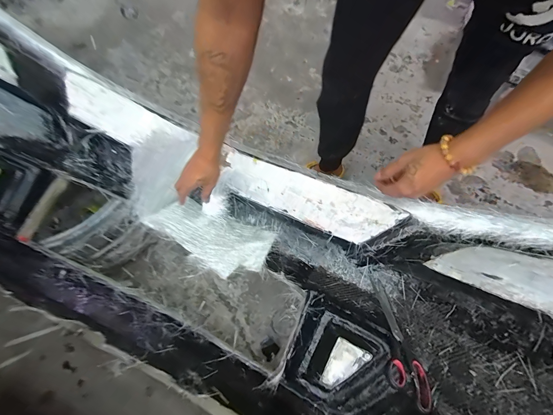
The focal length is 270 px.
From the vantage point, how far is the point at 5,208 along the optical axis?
2.071 ft

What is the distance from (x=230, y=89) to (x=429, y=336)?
574 mm

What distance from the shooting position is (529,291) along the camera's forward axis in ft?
1.39

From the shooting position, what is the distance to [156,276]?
2.924 ft

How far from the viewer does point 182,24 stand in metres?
1.29

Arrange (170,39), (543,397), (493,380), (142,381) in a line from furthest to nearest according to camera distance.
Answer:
(170,39) → (142,381) → (493,380) → (543,397)

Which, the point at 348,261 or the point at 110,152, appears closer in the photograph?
the point at 348,261

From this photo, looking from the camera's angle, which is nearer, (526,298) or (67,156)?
(526,298)

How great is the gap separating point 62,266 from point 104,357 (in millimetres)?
357

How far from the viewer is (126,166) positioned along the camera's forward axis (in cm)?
73.6

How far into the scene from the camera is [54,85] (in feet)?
2.76

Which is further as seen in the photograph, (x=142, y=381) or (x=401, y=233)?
(x=142, y=381)

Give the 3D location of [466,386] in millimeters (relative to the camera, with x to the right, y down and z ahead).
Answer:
(322, 304, 456)

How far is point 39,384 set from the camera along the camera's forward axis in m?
0.75

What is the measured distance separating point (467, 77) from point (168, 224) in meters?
0.76

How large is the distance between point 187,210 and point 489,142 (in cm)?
58.1

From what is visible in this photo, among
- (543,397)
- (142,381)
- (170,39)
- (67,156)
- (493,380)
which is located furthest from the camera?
(170,39)

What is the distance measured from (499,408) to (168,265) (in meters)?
0.87

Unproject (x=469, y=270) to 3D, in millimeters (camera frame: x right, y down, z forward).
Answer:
(347, 113, 484)

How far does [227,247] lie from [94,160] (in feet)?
1.53

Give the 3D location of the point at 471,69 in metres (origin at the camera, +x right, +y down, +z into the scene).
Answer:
(0.448, -0.316, 0.616)

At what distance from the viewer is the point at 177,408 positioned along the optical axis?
2.559ft

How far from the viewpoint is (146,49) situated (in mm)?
1266
